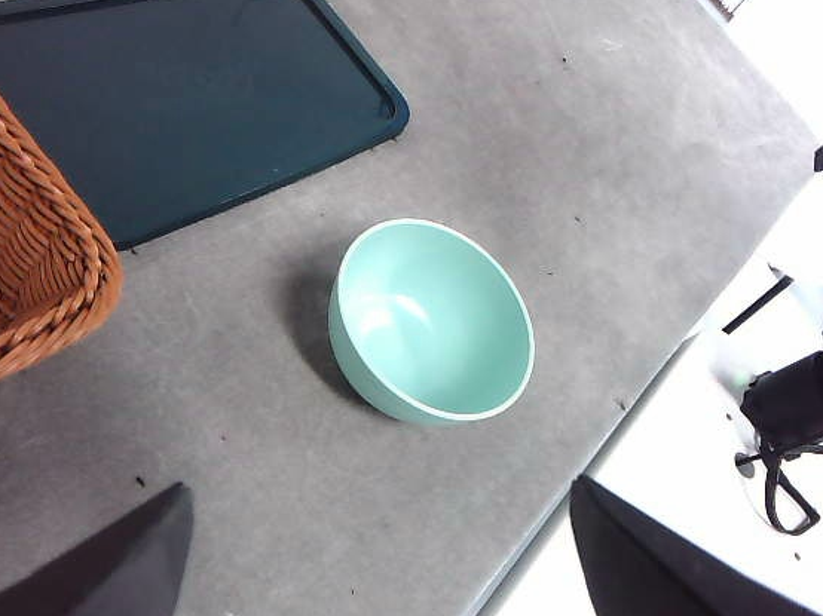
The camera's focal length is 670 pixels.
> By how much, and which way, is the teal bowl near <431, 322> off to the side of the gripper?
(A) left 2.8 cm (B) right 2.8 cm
B
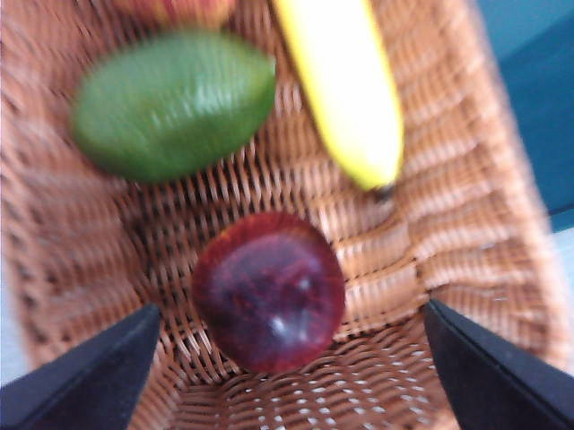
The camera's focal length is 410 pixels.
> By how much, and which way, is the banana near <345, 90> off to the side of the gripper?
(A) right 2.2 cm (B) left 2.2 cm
A
